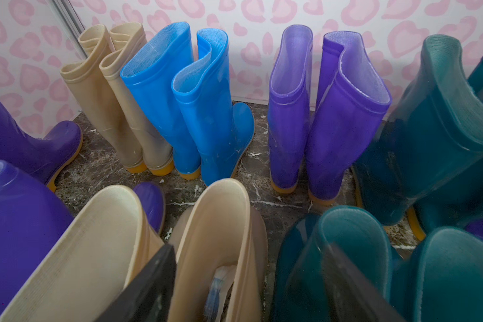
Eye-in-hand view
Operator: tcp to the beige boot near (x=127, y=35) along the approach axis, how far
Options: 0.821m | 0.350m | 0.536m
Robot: 0.350m
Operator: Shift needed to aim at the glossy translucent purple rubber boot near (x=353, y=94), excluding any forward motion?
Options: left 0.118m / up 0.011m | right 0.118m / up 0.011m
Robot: right 0.118m / up 0.011m
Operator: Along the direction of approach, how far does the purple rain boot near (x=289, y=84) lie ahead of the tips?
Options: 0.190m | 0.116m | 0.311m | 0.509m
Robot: 0.190m
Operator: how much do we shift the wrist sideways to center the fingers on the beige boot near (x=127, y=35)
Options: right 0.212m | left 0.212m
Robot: left 0.212m
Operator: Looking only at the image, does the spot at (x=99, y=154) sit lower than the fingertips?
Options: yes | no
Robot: no
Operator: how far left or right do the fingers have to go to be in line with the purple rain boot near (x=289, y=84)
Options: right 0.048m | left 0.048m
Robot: right 0.048m
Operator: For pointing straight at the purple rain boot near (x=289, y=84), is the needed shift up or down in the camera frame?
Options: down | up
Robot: up
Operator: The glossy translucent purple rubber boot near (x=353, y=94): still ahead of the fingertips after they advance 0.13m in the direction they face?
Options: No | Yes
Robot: Yes
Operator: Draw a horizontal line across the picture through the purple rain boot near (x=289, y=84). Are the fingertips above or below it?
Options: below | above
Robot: below
